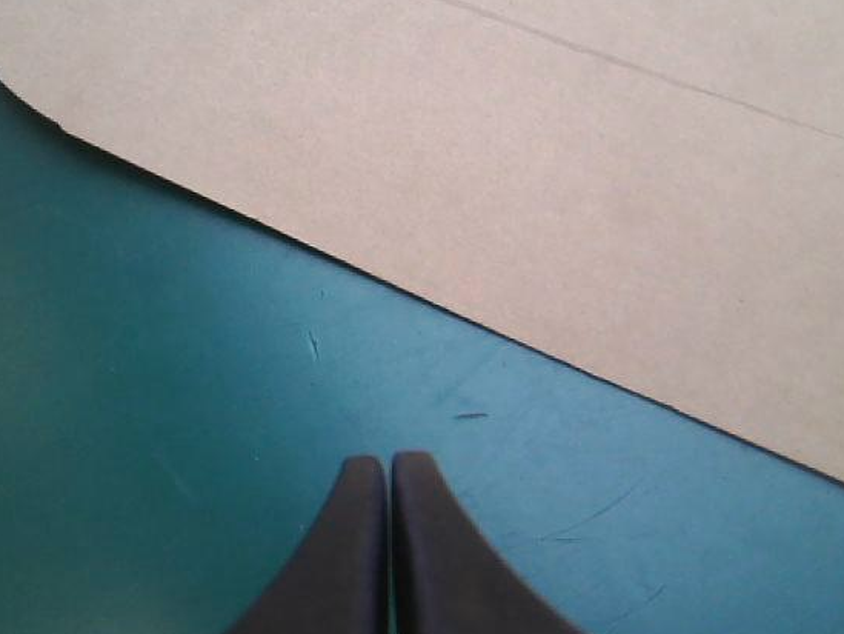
Measured against the claw, the box at (x=508, y=133) lies right.
Depth-wise, along the approach, the box at (x=508, y=133) lies in front of the fingers by 153mm.
